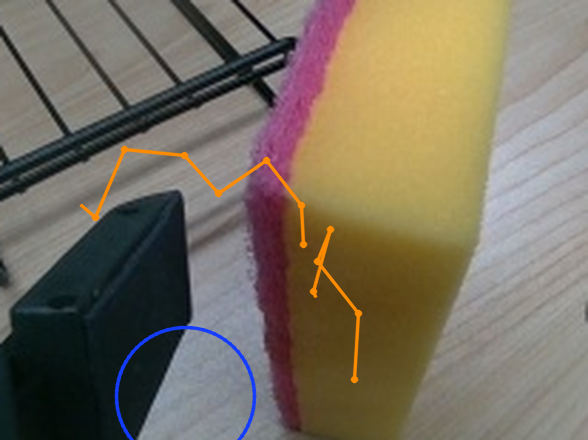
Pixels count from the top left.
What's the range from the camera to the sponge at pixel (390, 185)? roughly 7.3 centimetres
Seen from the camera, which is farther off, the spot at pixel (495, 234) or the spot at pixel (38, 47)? the spot at pixel (38, 47)
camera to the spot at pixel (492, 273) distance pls roughly 19.0 centimetres
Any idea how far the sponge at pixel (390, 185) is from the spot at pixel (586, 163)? roughly 16.8 centimetres
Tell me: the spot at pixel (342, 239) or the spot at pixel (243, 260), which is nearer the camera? the spot at pixel (342, 239)
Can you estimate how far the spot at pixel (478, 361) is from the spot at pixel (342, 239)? roughly 11.6 centimetres
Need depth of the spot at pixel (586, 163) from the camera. roughly 21.3 centimetres
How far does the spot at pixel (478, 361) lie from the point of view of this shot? roughly 17.5 centimetres
